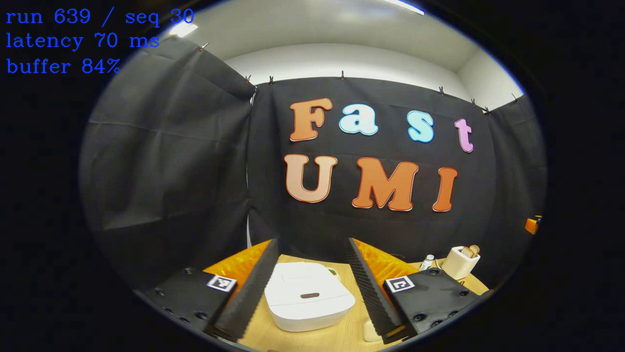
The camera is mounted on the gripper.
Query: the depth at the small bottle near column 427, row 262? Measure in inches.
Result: Roughly 17.6 in from the viewpoint.
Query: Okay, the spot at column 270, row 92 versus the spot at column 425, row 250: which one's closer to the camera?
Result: The nearer one is the spot at column 425, row 250.
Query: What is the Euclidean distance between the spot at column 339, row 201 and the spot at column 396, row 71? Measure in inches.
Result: That's roughly 47.8 in.
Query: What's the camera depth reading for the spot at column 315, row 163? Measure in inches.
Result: Roughly 36.1 in from the viewpoint.
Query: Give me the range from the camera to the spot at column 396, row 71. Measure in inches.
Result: Depth: 33.0 in.
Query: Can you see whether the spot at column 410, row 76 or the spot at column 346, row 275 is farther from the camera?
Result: The spot at column 410, row 76, by depth.
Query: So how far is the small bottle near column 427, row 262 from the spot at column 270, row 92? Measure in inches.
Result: I get 60.1 in.
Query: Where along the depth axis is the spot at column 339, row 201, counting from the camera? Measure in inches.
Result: Somewhere near 34.4 in.
